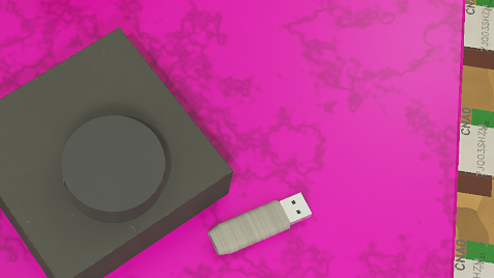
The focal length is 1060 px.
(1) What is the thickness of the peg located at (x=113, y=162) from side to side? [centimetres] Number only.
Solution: 5
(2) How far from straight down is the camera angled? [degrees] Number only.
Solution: 24
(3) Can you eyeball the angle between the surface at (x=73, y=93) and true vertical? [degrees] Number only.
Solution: 90
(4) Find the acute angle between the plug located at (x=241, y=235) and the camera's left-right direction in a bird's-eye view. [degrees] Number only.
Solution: 26
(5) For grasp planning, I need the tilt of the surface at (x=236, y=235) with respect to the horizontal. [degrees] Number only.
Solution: 1
